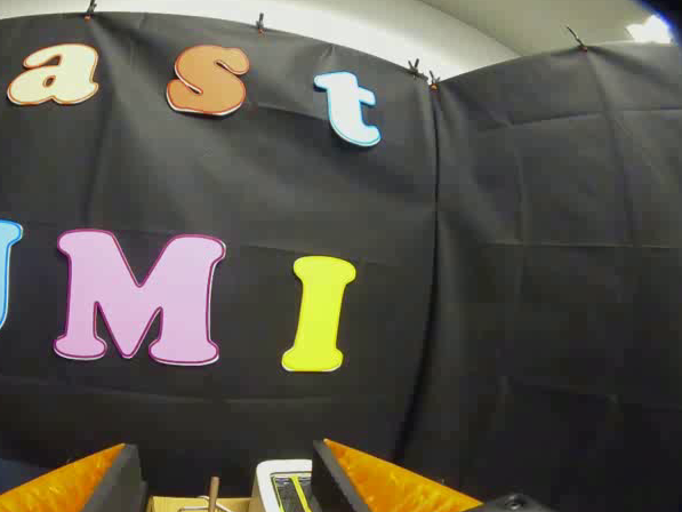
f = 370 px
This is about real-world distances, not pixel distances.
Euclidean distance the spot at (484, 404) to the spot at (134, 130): 1182 mm.
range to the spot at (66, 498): 65 mm.
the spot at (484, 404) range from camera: 909 mm.
